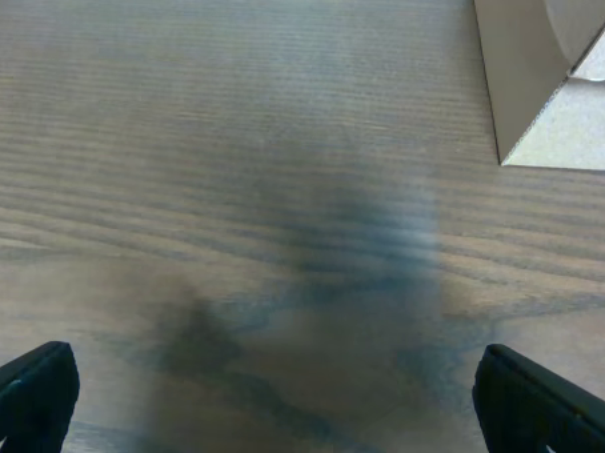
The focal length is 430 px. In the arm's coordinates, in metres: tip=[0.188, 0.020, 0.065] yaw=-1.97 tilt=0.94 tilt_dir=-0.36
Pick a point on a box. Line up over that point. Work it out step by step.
Box: pixel (587, 33)
Spot straight below the gripper: (278, 397)
Error right in the picture ≈ 0.103 m
Error up in the picture ≈ 0.103 m
Picture right, in the arm's axes = (cos(yaw), sin(yaw)) = (cos(-1.97), sin(-1.97)) = (-0.389, -0.921)
Picture up, in the arm's axes = (-sin(yaw), cos(yaw)) = (0.921, -0.389)
Move = error right * picture right + error up * picture up = 0.103 * (-0.389, -0.921) + 0.103 * (0.921, -0.389) = (0.055, -0.135) m
Goal = tip + move = (0.188, 0.020) + (0.055, -0.135) = (0.243, -0.115) m
Distance to move = sqrt(0.055^2 + (-0.135)^2) = 0.146 m
Lined up to begin with (within 0.02 m)? 0.146 >= 0.02, so no
